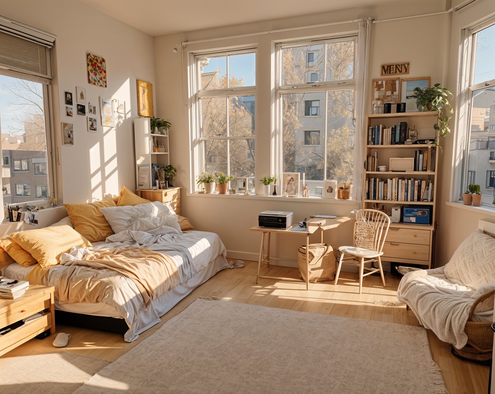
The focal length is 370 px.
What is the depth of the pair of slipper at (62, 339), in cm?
278.9
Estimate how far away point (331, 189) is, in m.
4.605
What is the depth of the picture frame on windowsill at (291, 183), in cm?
479.7
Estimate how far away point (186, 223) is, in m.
4.836
